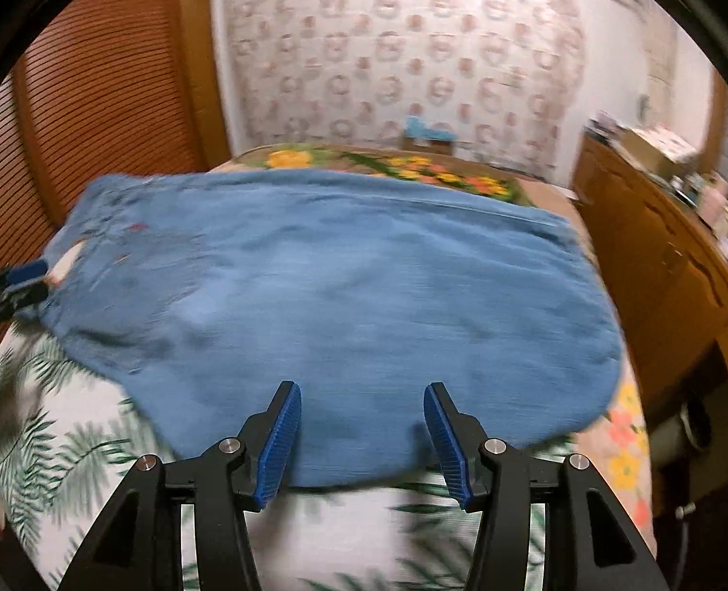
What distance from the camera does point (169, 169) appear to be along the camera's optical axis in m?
0.938

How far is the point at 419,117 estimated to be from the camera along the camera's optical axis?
1.595 m

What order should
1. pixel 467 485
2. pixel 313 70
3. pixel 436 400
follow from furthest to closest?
pixel 313 70
pixel 436 400
pixel 467 485

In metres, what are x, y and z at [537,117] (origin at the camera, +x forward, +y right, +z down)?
(1.350, 1.002, -1.053)

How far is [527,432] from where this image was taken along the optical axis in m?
0.114

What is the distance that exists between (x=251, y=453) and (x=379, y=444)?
62 mm

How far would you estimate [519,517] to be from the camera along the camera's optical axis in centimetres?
4.7

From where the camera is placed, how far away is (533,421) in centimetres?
11.8

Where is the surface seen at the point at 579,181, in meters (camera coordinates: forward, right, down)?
(1.367, 1.246, -0.688)

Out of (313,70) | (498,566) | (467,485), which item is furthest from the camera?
(313,70)

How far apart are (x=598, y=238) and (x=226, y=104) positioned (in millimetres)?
2428

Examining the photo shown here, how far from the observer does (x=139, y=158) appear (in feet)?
2.567

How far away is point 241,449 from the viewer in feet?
0.225

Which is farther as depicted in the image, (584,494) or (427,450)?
(427,450)

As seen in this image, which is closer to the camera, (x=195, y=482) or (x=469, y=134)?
(x=195, y=482)

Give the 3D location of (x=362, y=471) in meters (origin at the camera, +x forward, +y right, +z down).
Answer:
(0.110, 0.000, 0.071)

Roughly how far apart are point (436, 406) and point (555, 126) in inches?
77.35

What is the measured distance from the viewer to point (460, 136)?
1600 mm

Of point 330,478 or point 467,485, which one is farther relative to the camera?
point 330,478

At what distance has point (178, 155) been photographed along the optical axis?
0.962 metres

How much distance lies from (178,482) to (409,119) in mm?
1943

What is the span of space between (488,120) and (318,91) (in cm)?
103.9
